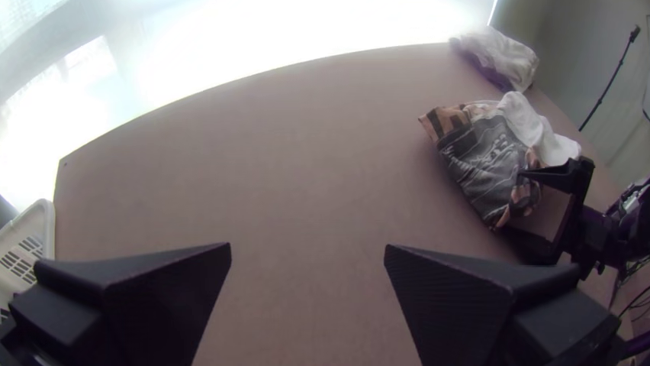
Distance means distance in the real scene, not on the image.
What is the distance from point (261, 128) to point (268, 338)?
271mm

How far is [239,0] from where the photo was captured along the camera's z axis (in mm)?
426

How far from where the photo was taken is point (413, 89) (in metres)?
0.458

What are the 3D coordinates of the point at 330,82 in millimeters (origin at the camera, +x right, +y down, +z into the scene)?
(12, -178, 443)

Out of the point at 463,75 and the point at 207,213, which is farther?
the point at 463,75

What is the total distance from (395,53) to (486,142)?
333 mm

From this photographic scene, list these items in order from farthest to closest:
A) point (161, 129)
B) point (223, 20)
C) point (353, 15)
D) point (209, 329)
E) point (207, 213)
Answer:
1. point (353, 15)
2. point (223, 20)
3. point (161, 129)
4. point (207, 213)
5. point (209, 329)

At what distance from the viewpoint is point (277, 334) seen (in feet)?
0.704

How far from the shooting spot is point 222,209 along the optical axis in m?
0.284

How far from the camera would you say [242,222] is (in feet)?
0.911

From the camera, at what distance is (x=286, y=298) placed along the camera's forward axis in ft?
0.775

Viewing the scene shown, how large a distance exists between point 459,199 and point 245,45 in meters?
0.523

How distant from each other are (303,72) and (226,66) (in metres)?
0.204

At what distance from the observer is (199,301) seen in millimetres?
76

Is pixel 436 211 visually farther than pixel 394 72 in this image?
No

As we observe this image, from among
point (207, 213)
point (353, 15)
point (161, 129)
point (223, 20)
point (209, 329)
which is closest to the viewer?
point (209, 329)

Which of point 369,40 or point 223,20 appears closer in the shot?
point 223,20

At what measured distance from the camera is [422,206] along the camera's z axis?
1.016ft

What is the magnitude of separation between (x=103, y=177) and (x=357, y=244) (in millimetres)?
372

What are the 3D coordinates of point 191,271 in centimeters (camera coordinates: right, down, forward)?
(-4.1, 2.8, 7.2)

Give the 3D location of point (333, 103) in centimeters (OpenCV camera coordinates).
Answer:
(1.5, -12.6, 40.7)

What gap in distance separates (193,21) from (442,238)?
57.3 centimetres

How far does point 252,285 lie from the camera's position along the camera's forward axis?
24.0 cm
